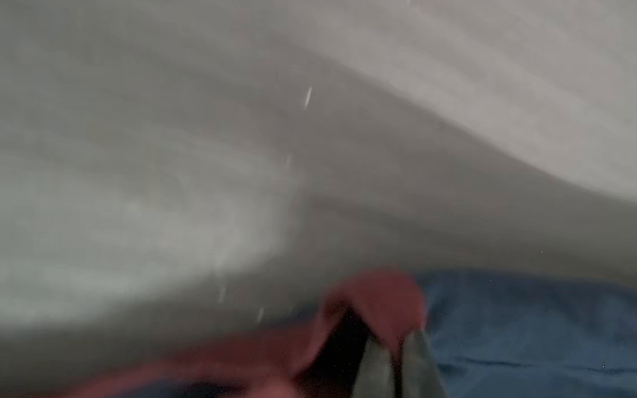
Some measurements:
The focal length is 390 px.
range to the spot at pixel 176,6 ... 0.121 m
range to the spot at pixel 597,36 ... 0.164 m
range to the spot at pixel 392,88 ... 0.142 m
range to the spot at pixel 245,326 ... 0.146 m
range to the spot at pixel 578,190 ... 0.175 m
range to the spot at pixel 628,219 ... 0.188 m
